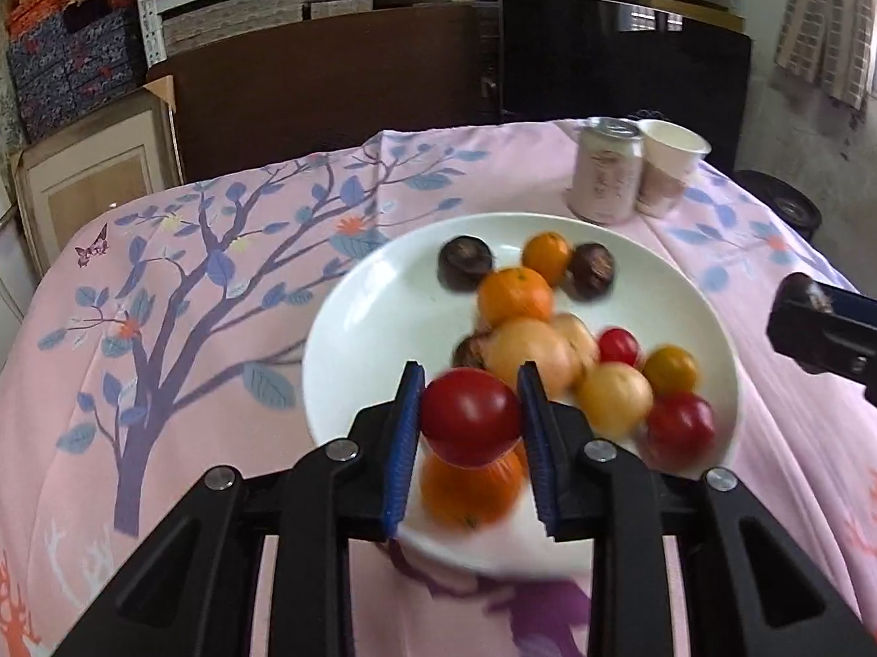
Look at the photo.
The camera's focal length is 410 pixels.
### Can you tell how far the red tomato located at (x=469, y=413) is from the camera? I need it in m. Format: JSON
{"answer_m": 0.105}

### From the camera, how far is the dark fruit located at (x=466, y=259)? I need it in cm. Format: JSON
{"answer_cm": 28.7}

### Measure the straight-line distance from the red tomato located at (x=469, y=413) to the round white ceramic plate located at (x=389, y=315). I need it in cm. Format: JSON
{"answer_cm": 17.1}

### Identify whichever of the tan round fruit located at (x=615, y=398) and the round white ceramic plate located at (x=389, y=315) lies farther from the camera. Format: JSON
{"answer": "round white ceramic plate"}

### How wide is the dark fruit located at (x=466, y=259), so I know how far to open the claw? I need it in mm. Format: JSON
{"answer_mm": 39}

